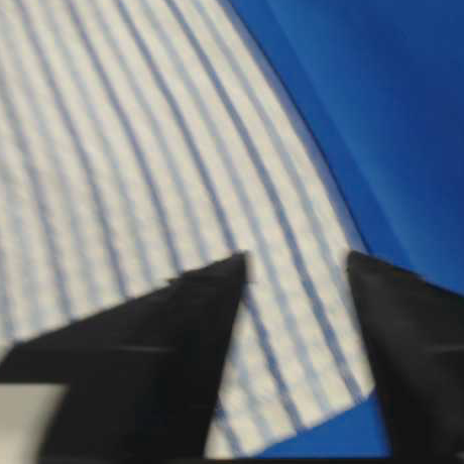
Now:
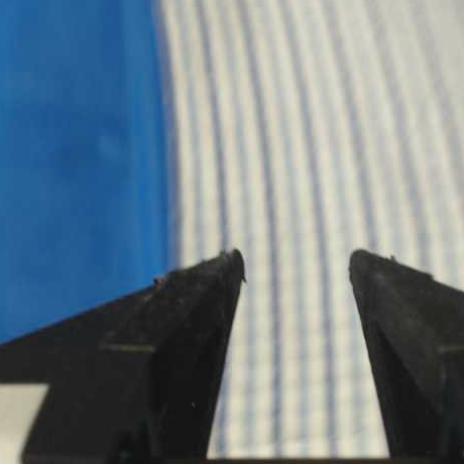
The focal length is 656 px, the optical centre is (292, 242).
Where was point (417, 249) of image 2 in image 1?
[145, 279]
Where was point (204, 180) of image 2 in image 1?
out of view
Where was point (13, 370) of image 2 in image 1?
on the gripper
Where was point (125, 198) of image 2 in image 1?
out of view
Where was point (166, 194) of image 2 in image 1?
out of view
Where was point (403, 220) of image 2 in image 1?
[127, 250]
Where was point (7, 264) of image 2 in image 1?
out of view
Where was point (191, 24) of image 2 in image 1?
out of view
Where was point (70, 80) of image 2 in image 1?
out of view
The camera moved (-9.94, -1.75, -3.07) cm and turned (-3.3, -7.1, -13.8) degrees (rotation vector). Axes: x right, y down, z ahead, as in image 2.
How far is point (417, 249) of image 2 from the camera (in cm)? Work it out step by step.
Same point in image 1: (145, 279)
Lens distortion: small
With the camera's turn undone = (145, 279) rotated by (3.3, 7.1, 13.8) degrees = (228, 215)
Parallax in x = 228 - 417 = -189 px
Pixels from centre = 228 - 292 = -64 px
Depth = (focal length · move right - pixels from centre · move ahead) / parallax = (656 · (-9.94) - (-64) · (-3.07)) / (-189) = (-6520.64 - 196.48) / (-189) = -6717.12 / (-189) = 35.5 cm
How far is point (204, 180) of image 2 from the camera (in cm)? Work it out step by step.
Same point in image 1: out of view, so can't triangulate
Depth ≈ 38.6 cm
